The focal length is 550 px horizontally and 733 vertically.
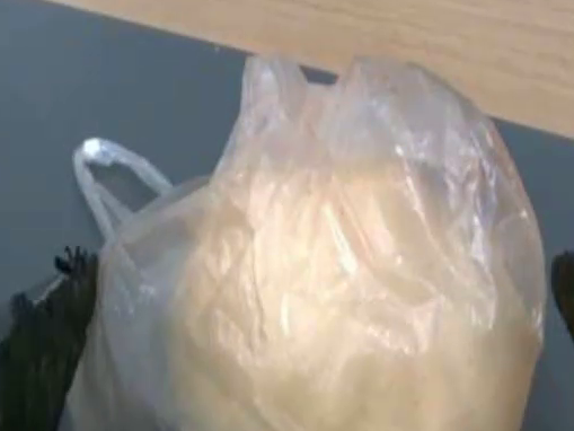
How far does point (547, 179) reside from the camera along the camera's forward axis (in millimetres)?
181

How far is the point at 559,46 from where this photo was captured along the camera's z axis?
0.242m

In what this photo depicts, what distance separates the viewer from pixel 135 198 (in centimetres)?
16.9

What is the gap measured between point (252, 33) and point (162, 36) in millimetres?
37

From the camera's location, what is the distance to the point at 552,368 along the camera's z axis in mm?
135

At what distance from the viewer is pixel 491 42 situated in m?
0.242

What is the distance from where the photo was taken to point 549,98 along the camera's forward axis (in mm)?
215

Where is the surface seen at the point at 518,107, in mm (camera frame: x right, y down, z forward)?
(87, -30, 210)

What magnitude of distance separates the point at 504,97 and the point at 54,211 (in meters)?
0.165

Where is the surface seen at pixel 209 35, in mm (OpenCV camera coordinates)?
(-33, -57, 240)

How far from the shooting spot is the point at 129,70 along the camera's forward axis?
21.7cm

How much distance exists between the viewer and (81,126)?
0.195 meters

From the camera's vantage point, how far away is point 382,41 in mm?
240

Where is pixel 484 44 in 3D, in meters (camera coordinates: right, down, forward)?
(0.085, -0.054, 0.240)

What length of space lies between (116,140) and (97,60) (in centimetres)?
4.6
